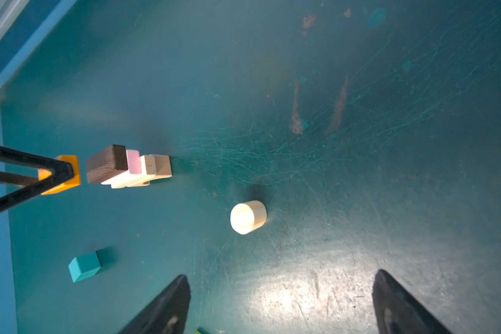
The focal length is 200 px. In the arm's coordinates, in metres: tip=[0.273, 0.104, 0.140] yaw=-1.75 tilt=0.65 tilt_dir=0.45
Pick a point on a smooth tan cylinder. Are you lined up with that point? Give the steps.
Smooth tan cylinder: pixel (248, 213)
Going straight down, the gripper lands at: (324, 224)
Gap right in the picture: about -0.073 m
Gap up in the picture: about 0.011 m
Picture right, in the arm's axes = (cos(yaw), sin(yaw)) = (cos(-1.75), sin(-1.75)) = (-0.178, -0.984)
Picture up, in the arm's axes = (-sin(yaw), cos(yaw)) = (0.984, -0.178)
Move = gap right * picture right + gap up * picture up = -0.073 * (-0.178, -0.984) + 0.011 * (0.984, -0.178) = (0.024, 0.070) m
Goal = tip + move = (0.273, 0.104) + (0.024, 0.070) = (0.297, 0.174) m
Length of the move = sqrt(0.024^2 + 0.070^2) = 0.074 m
Lined up (within 0.02 m)? 0.074 >= 0.02, so no
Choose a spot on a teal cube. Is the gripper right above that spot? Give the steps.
Teal cube: pixel (84, 266)
Going straight down, the gripper lands at: (324, 224)
Gap right in the picture: about -0.399 m
Gap up in the picture: about -0.094 m
Picture right, in the arm's axes = (cos(yaw), sin(yaw)) = (cos(-1.75), sin(-1.75)) = (-0.178, -0.984)
Picture up, in the arm's axes = (-sin(yaw), cos(yaw)) = (0.984, -0.178)
Move = gap right * picture right + gap up * picture up = -0.399 * (-0.178, -0.984) + (-0.094) * (0.984, -0.178) = (-0.021, 0.409) m
Goal = tip + move = (0.273, 0.104) + (-0.021, 0.409) = (0.252, 0.513) m
Length of the move = sqrt((-0.021)^2 + 0.409^2) = 0.410 m
Lined up (within 0.02 m)? 0.410 >= 0.02, so no
